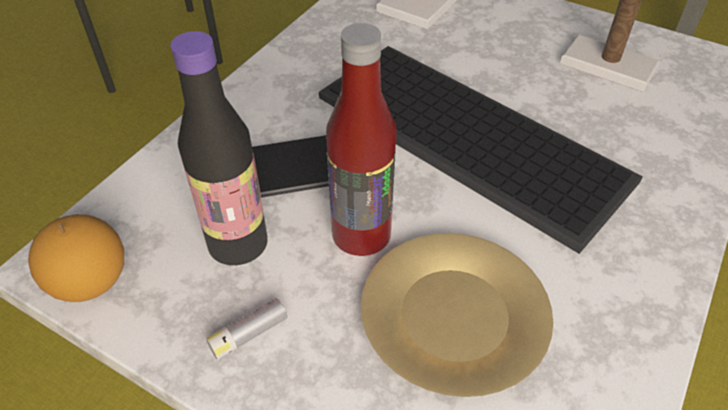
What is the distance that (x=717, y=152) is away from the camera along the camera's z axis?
727 millimetres

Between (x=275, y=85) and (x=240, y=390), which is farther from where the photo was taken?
(x=275, y=85)

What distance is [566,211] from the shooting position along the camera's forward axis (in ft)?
2.12

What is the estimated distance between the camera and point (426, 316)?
57.8 cm

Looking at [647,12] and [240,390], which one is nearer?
[240,390]

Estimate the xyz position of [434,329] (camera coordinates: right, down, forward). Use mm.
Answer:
(62, 110, 570)

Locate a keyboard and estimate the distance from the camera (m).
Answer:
(500, 151), 0.703 m

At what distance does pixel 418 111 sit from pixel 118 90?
1.73 meters

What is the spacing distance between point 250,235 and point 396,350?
17.1cm

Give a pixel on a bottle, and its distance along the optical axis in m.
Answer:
(218, 157), 0.517 m

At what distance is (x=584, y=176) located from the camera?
2.240ft

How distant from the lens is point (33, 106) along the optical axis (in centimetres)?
214.3

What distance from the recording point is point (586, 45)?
84.1cm

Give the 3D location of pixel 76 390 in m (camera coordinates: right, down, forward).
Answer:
(-0.657, 0.425, 1.470)

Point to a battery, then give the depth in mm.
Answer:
[246,328], 552 mm

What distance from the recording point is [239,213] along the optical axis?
570 mm

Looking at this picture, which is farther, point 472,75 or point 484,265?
point 472,75

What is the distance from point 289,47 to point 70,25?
196.3cm

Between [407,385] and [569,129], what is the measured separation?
0.38 m

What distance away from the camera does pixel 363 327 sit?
57.5 cm
